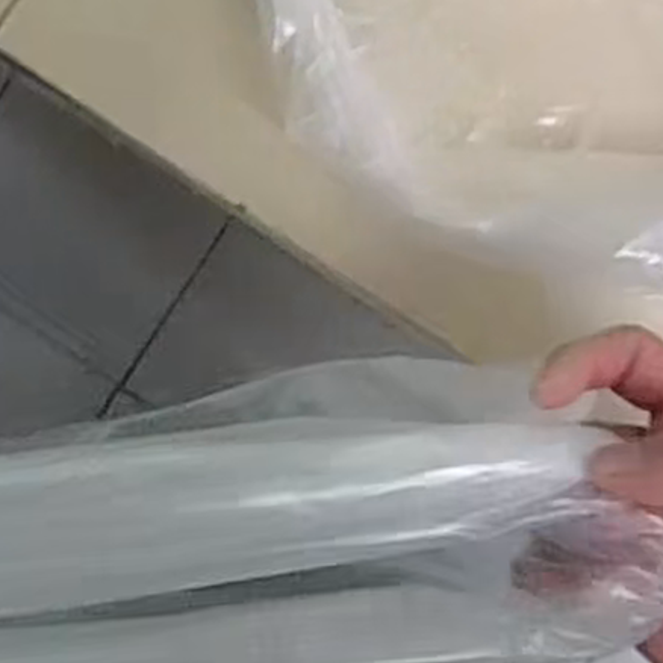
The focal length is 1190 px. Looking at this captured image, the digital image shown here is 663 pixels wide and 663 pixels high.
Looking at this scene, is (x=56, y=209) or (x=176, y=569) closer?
(x=176, y=569)

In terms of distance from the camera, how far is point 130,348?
1338 millimetres

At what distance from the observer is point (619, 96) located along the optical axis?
1.778 ft

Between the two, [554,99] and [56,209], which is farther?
[56,209]

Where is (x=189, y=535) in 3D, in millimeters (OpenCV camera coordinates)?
(-43, 62, 362)

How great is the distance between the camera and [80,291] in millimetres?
1343

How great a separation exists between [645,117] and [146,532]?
12.25 inches

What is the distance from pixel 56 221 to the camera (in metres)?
1.336

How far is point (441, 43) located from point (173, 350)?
817 mm

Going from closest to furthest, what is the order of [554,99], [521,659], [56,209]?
[521,659]
[554,99]
[56,209]

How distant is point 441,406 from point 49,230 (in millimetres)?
1000

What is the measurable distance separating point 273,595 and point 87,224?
1.001 m

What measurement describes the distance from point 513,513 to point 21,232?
1.066 meters

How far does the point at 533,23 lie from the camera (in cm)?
54.8

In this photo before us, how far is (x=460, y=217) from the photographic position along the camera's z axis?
0.554 m

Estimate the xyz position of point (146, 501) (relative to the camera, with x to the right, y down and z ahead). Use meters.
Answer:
(-0.056, 0.052, 0.359)

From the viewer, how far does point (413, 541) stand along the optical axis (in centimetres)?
36.7

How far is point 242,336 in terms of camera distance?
1.311 metres

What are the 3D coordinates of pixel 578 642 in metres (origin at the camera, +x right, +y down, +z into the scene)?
(0.075, 0.094, 0.357)

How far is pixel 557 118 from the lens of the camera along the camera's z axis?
1.797 feet

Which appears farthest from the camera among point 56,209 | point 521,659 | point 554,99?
point 56,209

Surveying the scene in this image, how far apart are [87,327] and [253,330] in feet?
0.635
